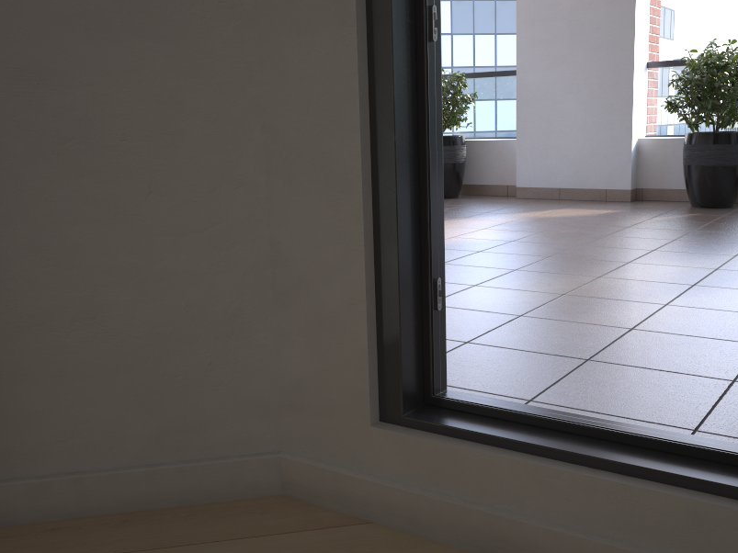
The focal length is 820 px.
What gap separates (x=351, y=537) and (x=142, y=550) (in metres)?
0.40

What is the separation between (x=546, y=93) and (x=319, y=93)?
5.50 meters

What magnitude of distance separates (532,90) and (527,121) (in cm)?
26

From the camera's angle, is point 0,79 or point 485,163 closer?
point 0,79

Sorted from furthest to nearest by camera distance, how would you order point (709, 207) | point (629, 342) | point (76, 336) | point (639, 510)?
point (709, 207) > point (629, 342) > point (76, 336) > point (639, 510)

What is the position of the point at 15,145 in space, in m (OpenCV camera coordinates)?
(-0.68, -0.25, 1.59)

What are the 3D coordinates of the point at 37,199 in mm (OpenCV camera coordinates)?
(-646, -150, 1611)

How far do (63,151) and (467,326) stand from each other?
1550 millimetres

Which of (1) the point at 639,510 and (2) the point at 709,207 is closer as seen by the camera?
(1) the point at 639,510

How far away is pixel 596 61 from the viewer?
641cm

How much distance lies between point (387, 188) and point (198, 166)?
1.30 ft

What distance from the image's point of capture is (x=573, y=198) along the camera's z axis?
6719mm

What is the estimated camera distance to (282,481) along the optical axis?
5.85 feet

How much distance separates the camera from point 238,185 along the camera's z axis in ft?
5.48

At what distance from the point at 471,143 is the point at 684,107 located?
2.05 m

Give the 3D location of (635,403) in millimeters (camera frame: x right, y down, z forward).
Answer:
(653, 312, 1979)

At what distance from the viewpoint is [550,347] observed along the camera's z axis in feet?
8.15

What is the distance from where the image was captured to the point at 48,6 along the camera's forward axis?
1.55 metres

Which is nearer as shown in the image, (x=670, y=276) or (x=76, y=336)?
(x=76, y=336)

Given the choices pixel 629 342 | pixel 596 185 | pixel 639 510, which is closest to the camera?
pixel 639 510

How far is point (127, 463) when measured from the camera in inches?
68.3

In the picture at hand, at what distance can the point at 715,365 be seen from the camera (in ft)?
7.40

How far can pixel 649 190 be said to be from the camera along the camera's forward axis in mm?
6494
